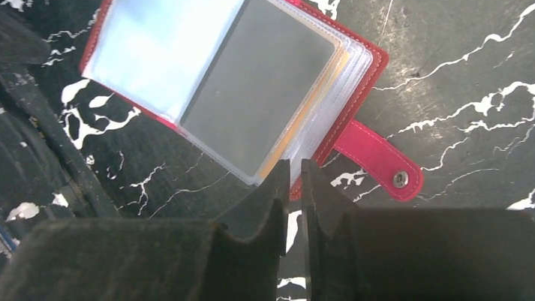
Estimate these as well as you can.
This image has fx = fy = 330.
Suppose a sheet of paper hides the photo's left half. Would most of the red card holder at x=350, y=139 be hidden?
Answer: no
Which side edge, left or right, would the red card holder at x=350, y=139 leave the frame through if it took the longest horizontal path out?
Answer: left
